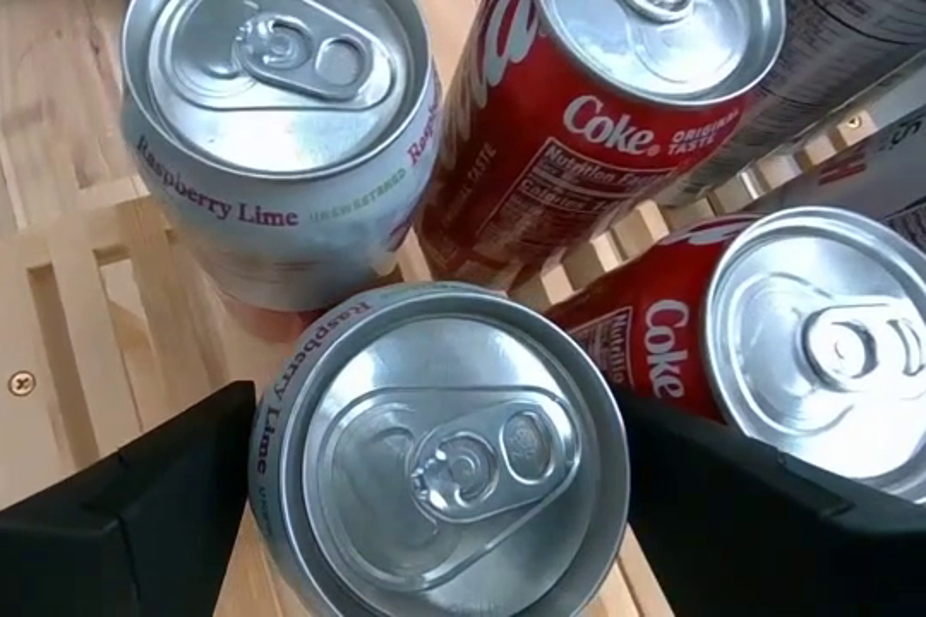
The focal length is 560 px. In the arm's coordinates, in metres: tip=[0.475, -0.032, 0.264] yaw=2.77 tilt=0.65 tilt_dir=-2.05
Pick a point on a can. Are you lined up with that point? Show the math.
Can: pixel (439, 449)
Where the gripper would land if lowered vertically: (442, 401)
Offset right in the picture ~ -0.005 m
Offset up in the picture ~ -0.010 m
Picture right, in the arm's axes = (cos(yaw), sin(yaw)) = (cos(2.77), sin(2.77)) = (-0.932, 0.363)
Picture up, in the arm's axes = (-sin(yaw), cos(yaw)) = (-0.363, -0.932)
Move = offset right * picture right + offset up * picture up = -0.005 * (-0.932, 0.363) + (-0.010) * (-0.363, -0.932) = (0.008, 0.008) m
Target = tip + move = (0.475, -0.032) + (0.008, 0.008) = (0.483, -0.024) m
Length of the move = sqrt(0.008**2 + 0.008**2) = 0.011 m
Lined up (within 0.02 m)? 0.011 < 0.02, so yes
